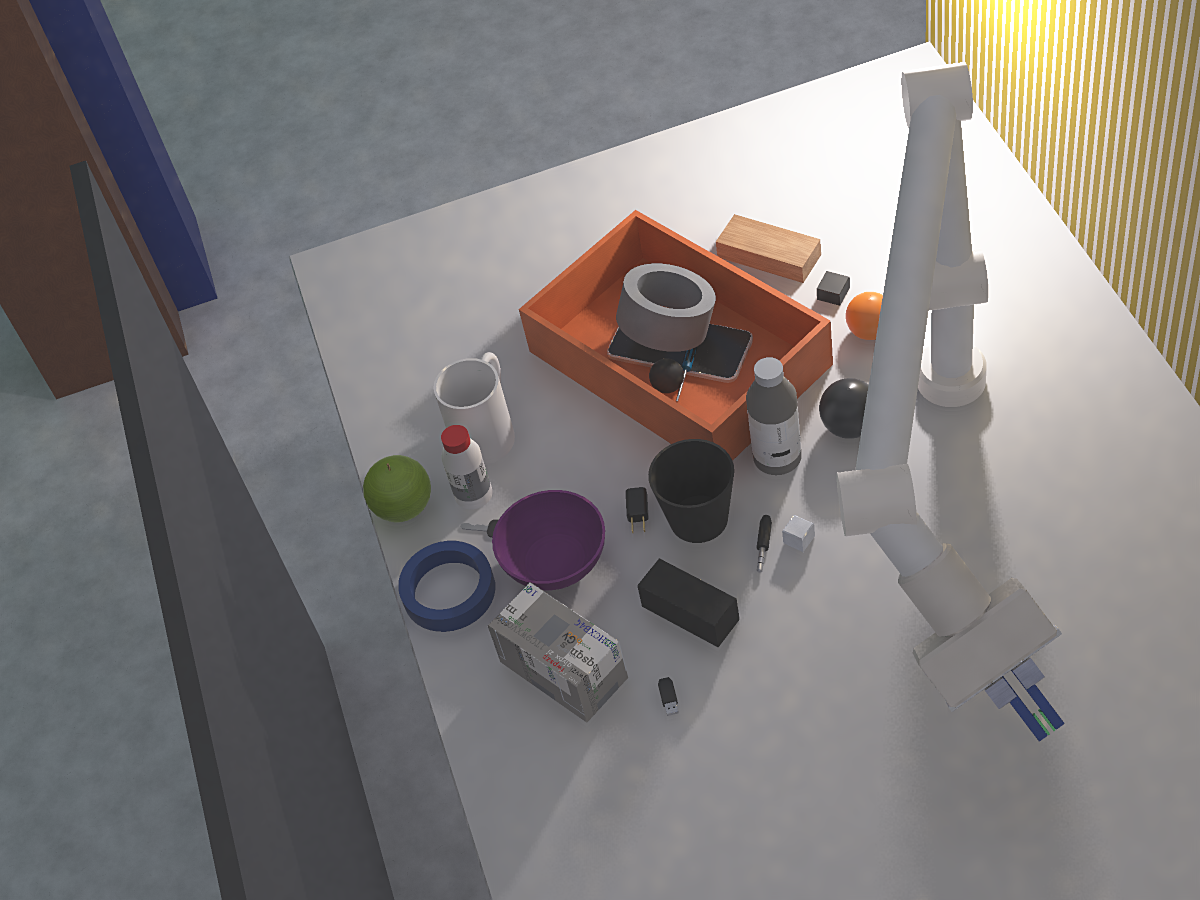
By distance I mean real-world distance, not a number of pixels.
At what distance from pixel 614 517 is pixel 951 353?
1.336ft

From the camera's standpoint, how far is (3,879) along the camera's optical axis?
9.070 ft

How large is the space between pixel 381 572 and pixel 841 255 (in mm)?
1172

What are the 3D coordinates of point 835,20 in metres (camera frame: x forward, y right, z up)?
(3.738, 0.491, 0.895)

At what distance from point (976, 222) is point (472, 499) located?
703 mm

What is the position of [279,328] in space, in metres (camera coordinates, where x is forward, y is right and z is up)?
(3.413, -0.610, 0.231)

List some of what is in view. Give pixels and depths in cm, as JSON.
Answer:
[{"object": "box", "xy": [558, 651], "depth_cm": 178.6}]

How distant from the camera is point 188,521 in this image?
191.2 cm

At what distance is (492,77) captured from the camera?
148.82 inches

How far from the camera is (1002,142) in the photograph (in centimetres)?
224.1

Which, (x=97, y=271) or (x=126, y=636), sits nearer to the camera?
(x=97, y=271)

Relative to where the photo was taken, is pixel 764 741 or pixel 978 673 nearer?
pixel 978 673

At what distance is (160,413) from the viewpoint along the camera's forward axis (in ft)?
6.520

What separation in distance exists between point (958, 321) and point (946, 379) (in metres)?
0.093

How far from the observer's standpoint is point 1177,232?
1858 mm

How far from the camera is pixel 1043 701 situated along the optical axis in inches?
63.72

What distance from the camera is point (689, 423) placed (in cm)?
195.1

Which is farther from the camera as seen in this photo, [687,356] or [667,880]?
[687,356]
